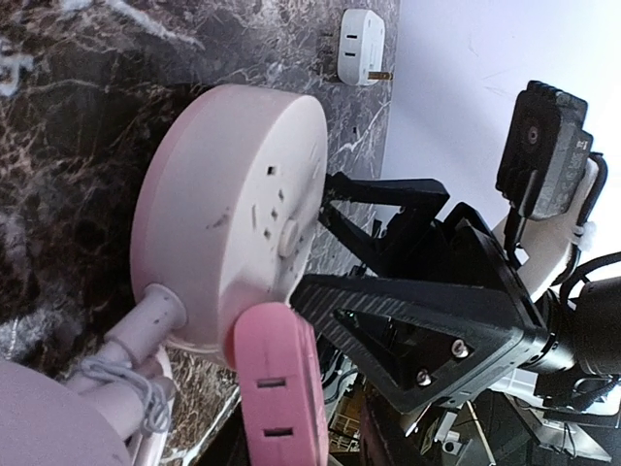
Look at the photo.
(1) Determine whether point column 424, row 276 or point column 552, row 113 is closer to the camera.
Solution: That would be point column 552, row 113.
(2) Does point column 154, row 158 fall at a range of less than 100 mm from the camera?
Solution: yep
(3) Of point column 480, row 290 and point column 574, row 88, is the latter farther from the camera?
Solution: yep
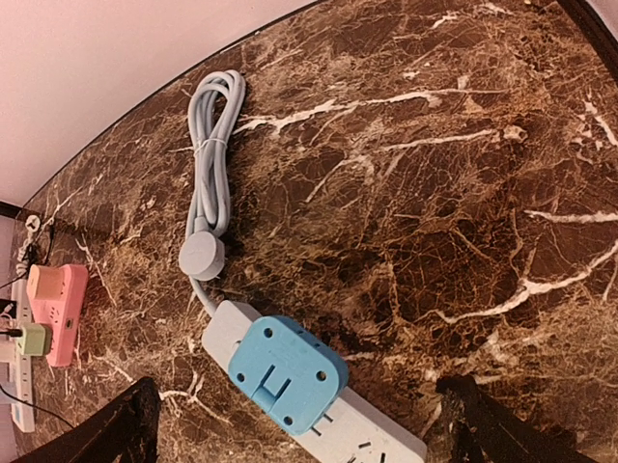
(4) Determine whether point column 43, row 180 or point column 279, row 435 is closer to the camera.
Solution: That would be point column 279, row 435.
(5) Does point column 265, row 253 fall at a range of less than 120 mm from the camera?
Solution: nope
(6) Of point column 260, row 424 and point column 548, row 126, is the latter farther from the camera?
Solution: nope
